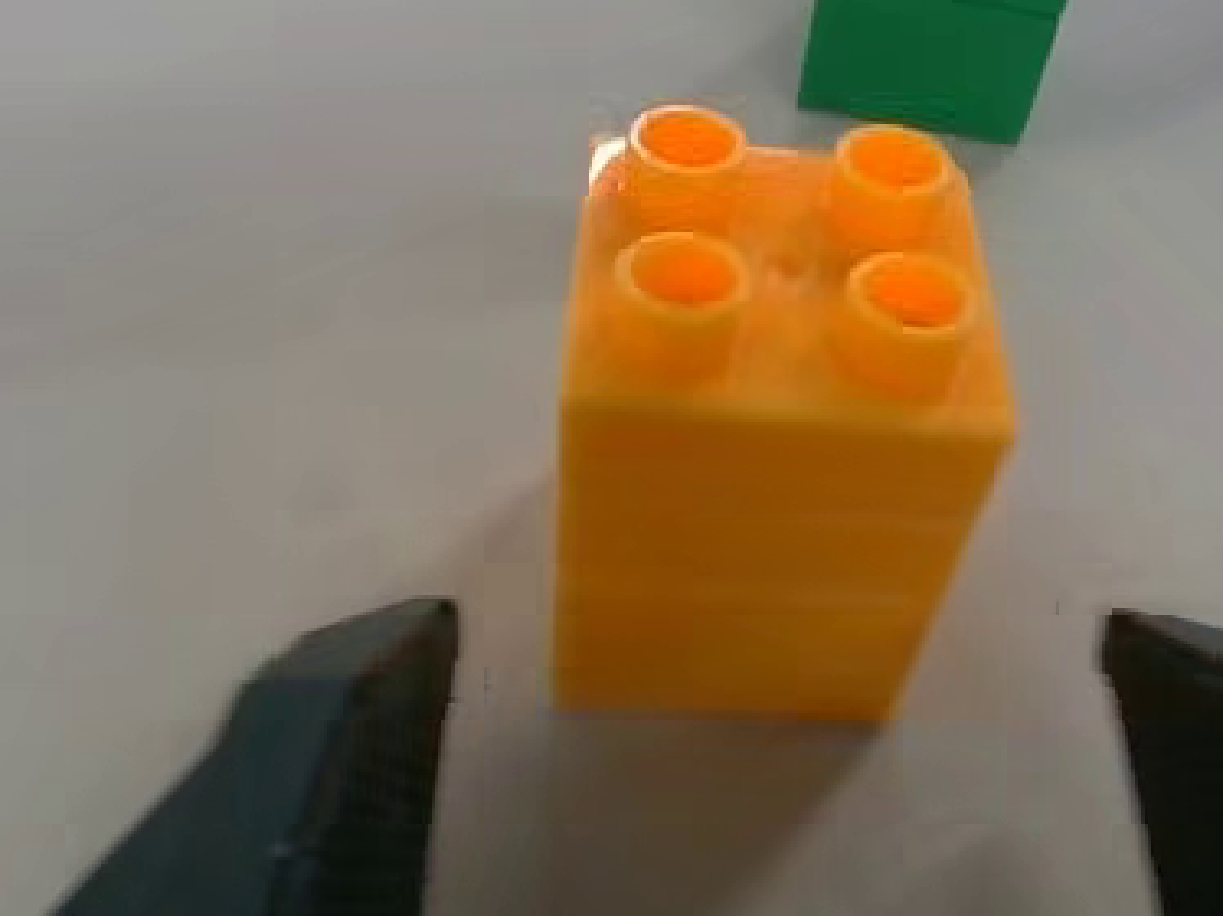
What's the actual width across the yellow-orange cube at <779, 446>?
Around 30 mm.
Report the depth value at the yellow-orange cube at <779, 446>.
Around 88 mm.
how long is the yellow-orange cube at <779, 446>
Around 46 mm.
